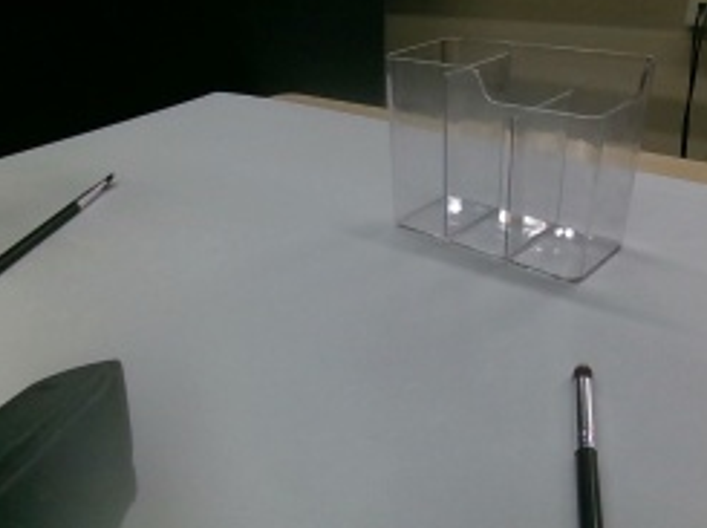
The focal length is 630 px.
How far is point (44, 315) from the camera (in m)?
0.33
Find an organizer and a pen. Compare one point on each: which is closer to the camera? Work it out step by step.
Organizer: pixel (515, 116), depth ≈ 29.9 cm
Pen: pixel (38, 232), depth ≈ 40.8 cm
Compare the depths: 29.9 < 40.8
Answer: organizer
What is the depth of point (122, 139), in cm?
58.5
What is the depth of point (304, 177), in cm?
47.2
